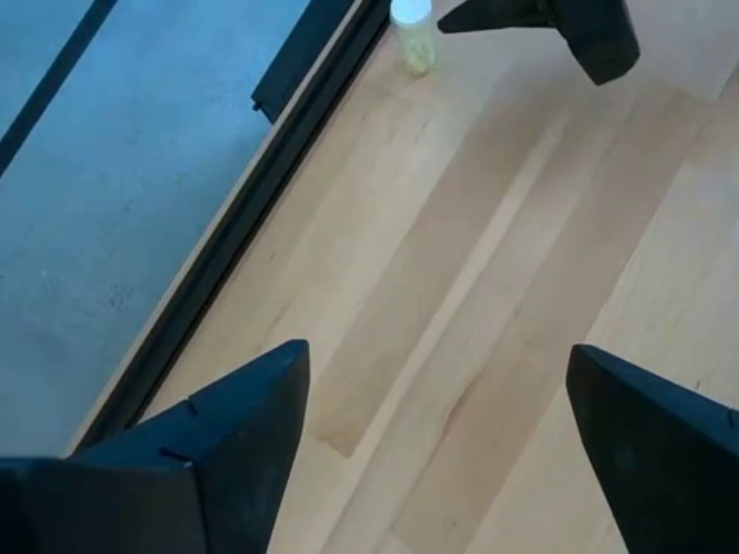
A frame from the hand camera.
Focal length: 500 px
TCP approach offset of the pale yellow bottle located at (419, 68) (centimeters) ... 31.4
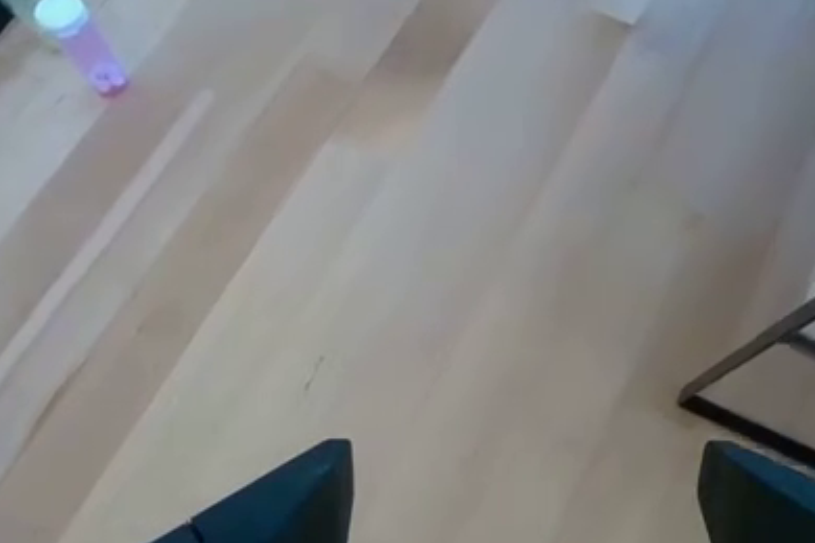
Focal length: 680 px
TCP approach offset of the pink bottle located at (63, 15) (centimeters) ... 33.6
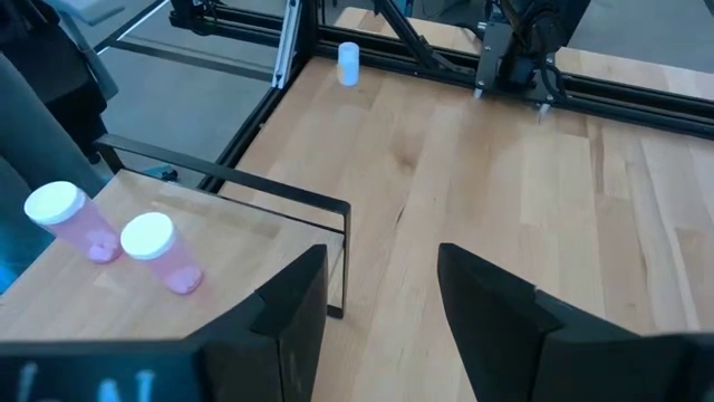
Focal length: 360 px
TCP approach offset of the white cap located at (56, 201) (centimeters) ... 9.6
